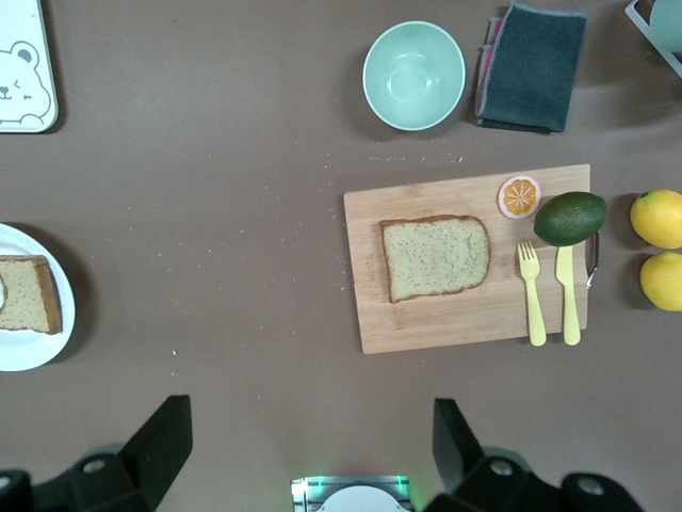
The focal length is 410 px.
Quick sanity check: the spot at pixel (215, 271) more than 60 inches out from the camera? Nope
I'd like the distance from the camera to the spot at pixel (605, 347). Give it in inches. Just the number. 24.3
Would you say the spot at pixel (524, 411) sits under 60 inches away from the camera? Yep
